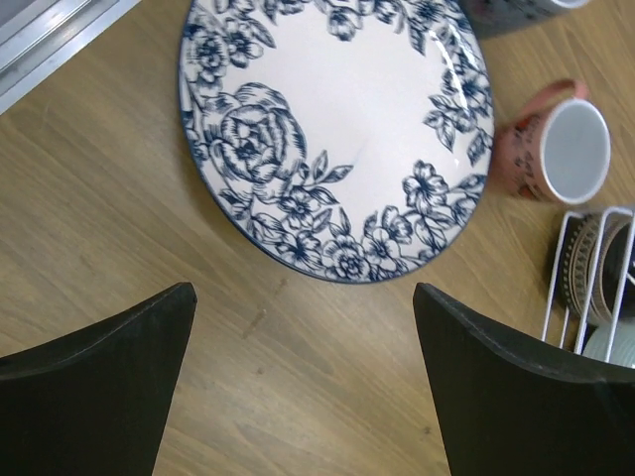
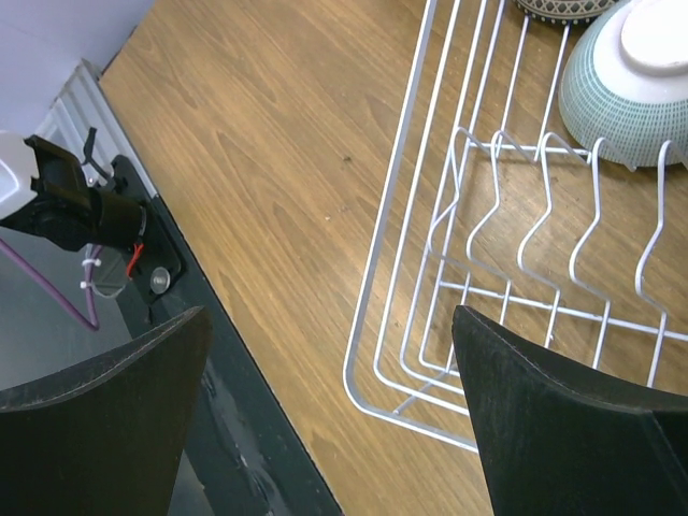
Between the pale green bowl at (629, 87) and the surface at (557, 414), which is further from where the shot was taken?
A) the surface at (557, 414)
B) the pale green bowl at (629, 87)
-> B
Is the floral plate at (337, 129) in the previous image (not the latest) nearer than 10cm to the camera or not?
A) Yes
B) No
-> B
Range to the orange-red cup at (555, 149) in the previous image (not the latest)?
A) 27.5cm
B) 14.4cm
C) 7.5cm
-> A
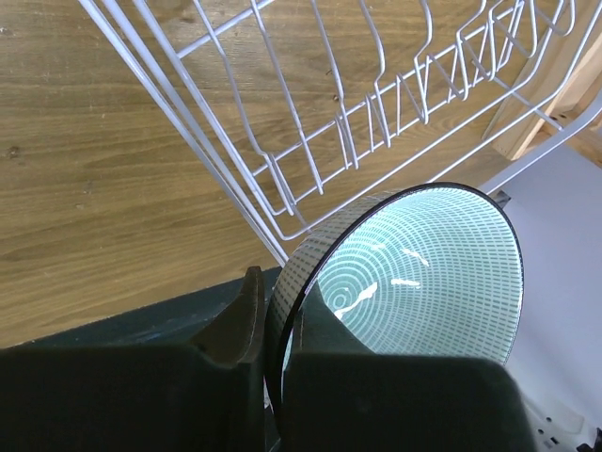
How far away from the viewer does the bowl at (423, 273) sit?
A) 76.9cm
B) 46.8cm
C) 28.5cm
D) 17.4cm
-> D
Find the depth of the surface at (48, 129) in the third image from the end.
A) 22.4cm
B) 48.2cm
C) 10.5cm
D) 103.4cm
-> A
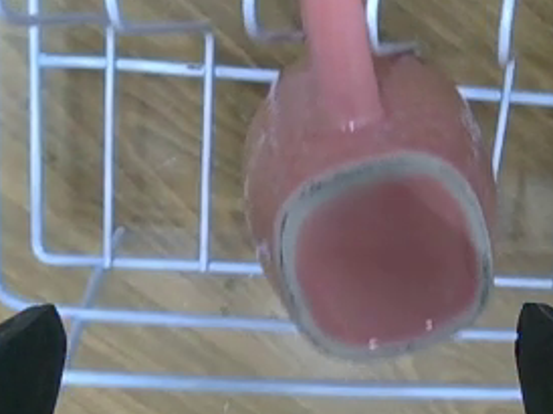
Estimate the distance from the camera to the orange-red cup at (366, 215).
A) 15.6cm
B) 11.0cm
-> A
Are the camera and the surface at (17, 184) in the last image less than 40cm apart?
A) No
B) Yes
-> B
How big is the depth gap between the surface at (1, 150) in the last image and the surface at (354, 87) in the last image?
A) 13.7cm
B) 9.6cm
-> B
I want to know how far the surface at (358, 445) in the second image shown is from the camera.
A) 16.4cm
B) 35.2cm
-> B
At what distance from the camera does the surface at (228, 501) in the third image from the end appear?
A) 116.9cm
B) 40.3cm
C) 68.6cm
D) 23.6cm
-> B
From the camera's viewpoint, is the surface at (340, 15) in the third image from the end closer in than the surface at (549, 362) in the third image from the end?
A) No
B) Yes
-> A
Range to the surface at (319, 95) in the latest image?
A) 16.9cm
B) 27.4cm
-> A
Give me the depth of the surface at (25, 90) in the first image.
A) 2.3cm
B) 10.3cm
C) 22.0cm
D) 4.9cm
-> C
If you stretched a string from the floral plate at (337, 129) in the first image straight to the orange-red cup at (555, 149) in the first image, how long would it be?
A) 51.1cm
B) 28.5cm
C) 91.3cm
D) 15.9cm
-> D
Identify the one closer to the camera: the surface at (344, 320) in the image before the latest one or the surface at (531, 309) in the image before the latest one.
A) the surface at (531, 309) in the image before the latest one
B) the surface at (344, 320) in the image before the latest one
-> B
